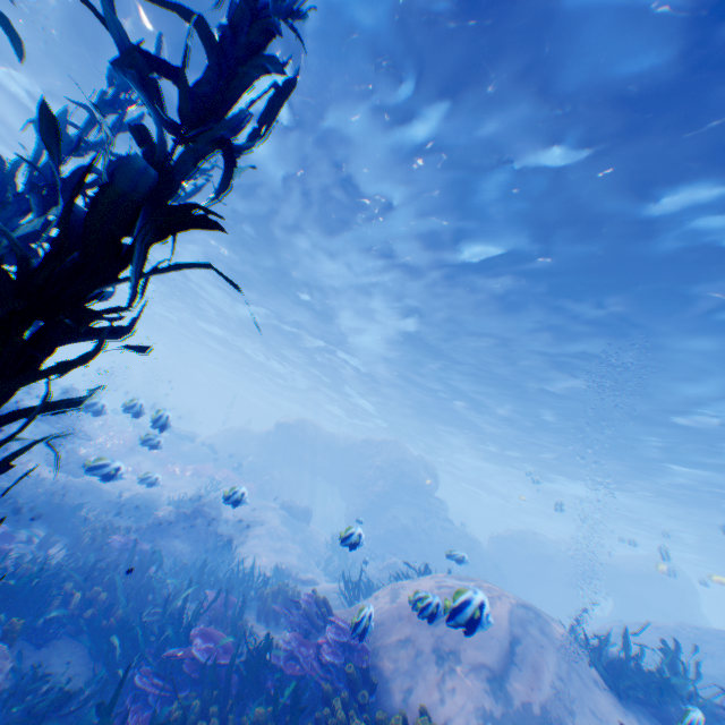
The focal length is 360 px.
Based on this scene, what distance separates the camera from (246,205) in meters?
14.9

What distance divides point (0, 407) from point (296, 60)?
1056 centimetres

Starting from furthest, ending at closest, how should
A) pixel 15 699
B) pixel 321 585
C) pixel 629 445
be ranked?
1. pixel 629 445
2. pixel 321 585
3. pixel 15 699

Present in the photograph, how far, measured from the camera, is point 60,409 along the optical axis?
1861 millimetres

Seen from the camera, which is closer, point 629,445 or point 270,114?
point 270,114

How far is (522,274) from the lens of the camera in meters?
12.0

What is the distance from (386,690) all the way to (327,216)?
1321cm

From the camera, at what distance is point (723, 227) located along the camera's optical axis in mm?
8273

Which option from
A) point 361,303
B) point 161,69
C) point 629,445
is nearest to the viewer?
point 161,69

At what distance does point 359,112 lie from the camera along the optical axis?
30.9 feet

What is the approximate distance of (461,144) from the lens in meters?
9.06

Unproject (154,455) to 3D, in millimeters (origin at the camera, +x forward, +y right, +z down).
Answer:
(26250, -15053, 6768)

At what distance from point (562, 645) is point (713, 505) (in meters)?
23.3

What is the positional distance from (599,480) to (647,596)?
9.57 metres

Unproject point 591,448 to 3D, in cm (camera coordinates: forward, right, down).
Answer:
(2191, 1386, 517)

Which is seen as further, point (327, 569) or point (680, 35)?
point (327, 569)

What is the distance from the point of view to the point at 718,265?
909 cm

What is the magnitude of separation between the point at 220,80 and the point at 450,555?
36.5 feet

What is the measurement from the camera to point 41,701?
15.7 feet

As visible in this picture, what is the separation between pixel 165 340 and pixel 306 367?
83.9 feet

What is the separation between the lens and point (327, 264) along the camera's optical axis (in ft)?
53.1

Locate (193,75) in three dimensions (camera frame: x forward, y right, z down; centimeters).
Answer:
(1048, -489, -830)

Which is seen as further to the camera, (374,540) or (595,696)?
(374,540)
